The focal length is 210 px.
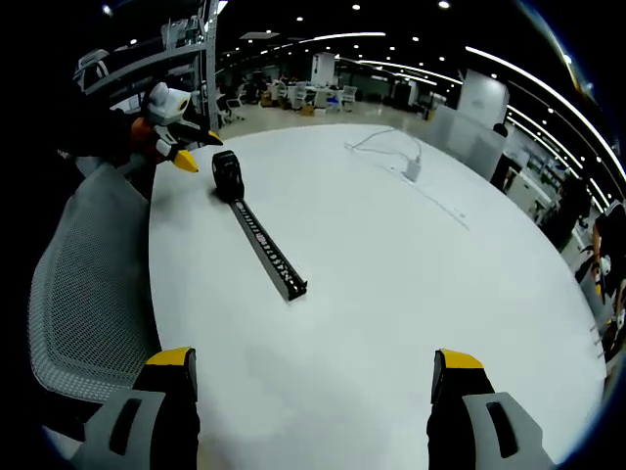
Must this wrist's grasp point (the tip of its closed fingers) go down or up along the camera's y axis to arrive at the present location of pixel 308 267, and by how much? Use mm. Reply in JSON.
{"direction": "up", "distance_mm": 38}

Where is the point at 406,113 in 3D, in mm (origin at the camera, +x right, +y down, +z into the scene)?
(2347, -3511, 4094)

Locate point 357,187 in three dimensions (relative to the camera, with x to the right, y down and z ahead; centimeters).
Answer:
(8.8, -12.9, 41.1)

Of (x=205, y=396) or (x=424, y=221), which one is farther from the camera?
(x=424, y=221)

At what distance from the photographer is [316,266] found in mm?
270

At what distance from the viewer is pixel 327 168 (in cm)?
45.3

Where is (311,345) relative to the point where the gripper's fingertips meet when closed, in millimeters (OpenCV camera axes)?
(-8, 38, 77)

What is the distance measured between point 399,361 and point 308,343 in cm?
10.4

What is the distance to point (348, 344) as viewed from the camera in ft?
0.672

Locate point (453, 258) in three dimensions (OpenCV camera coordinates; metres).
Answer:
(0.238, 0.016, 0.300)

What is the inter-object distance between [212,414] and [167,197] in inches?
16.82

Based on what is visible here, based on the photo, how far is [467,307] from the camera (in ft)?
0.782

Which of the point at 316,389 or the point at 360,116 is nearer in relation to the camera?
the point at 316,389

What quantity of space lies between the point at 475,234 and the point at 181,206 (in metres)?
0.620

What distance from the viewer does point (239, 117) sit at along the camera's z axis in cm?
328.4

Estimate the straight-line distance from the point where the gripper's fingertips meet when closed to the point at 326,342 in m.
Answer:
0.088

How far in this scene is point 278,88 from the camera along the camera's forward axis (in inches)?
140.94

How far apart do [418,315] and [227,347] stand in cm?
22.9

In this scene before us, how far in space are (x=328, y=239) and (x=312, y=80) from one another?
5.474 meters

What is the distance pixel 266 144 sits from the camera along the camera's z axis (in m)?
0.549

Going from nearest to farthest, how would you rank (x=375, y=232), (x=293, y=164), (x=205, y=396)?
(x=205, y=396) < (x=375, y=232) < (x=293, y=164)

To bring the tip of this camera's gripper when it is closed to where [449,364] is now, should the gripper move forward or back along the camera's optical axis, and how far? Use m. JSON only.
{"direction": "back", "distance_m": 0.042}

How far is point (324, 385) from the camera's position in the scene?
0.572 feet

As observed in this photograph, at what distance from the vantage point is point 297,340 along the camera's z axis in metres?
0.205

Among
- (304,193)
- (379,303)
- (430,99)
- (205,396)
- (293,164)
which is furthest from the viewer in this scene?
(430,99)

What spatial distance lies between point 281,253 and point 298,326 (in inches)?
4.06
